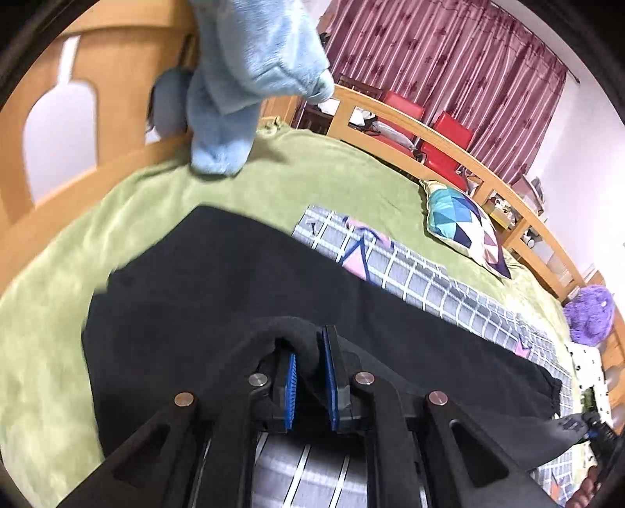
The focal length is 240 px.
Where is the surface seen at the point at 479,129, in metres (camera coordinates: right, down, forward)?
(1.552, -1.283, 1.476)

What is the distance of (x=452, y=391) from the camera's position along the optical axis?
0.859 feet

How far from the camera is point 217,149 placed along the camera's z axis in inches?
16.22

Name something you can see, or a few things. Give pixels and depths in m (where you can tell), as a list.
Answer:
- green blanket [58, 312]
- blue plush toy [242, 81]: 0.300 m
- patterned pillow [462, 224]: 0.579 m

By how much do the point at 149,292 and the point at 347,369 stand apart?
8.91 inches

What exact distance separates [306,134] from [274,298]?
759 mm

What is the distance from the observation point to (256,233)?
316 millimetres

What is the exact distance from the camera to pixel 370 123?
1536mm

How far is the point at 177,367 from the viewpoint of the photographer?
16.2cm

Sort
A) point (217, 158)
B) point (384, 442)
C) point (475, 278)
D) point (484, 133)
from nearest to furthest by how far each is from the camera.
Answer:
point (384, 442), point (217, 158), point (475, 278), point (484, 133)

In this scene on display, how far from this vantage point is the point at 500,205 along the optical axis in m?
1.32

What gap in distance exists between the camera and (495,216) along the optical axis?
52.53 inches

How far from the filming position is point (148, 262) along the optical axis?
0.799 feet

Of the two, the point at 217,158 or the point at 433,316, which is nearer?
the point at 433,316

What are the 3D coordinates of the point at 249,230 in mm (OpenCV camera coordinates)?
(-80, -55, 315)

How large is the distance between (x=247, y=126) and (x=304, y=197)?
0.21m

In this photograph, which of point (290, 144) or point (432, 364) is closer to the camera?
point (432, 364)

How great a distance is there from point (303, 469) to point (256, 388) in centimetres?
15.4
